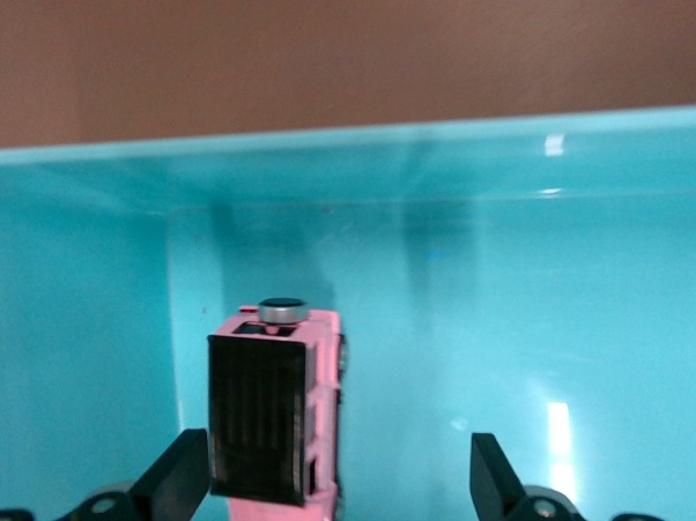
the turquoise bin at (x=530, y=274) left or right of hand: right
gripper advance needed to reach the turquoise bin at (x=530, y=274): 0.048 m
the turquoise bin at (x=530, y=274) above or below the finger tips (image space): above
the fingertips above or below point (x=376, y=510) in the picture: above
